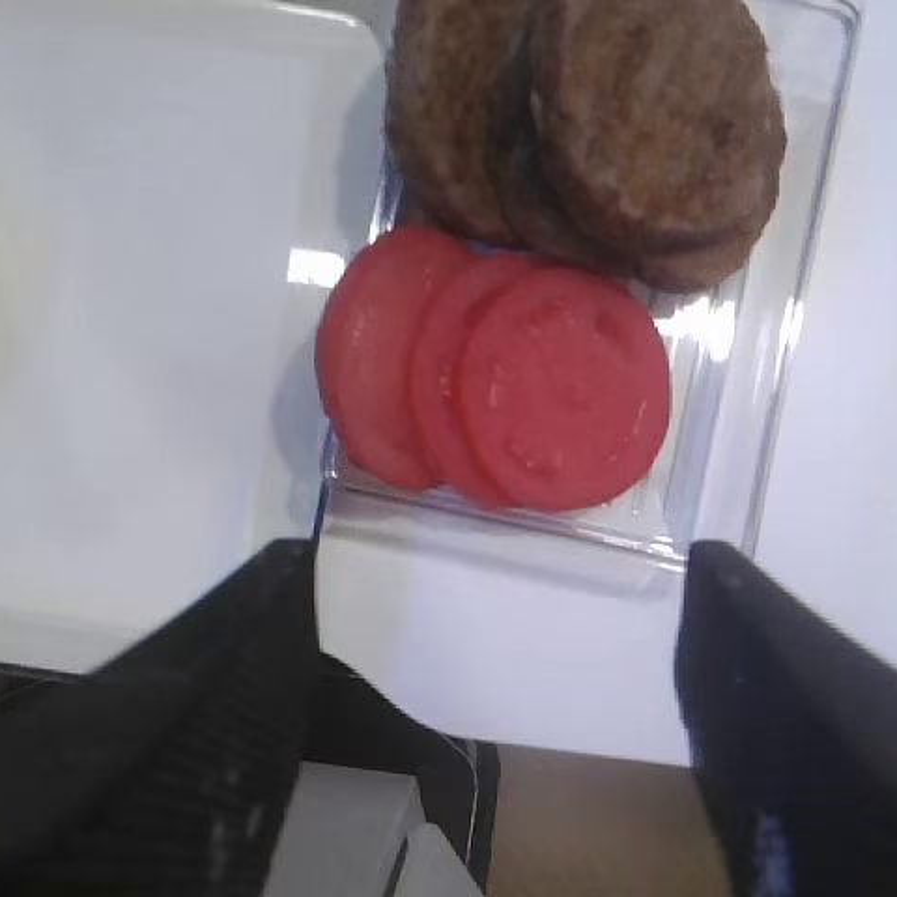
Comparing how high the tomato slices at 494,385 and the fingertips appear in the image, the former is higher.
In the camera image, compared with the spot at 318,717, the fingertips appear higher.
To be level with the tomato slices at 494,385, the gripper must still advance 15.6 cm.
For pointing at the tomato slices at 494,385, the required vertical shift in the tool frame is down.
